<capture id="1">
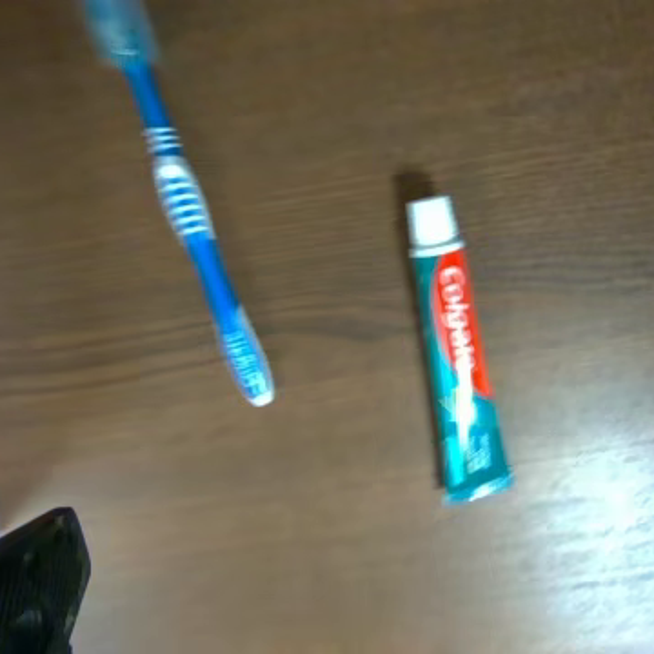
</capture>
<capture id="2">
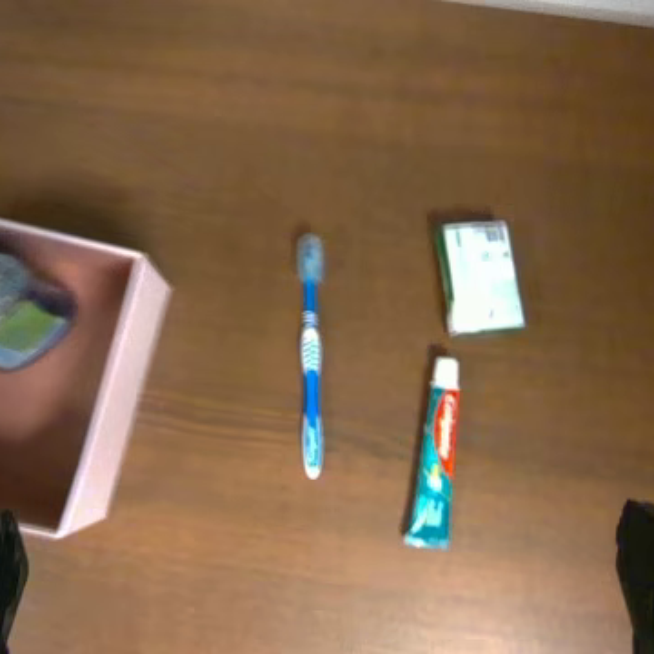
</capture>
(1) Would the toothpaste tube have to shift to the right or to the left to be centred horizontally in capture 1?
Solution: Left.
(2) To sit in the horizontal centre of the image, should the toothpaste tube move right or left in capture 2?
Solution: Left.
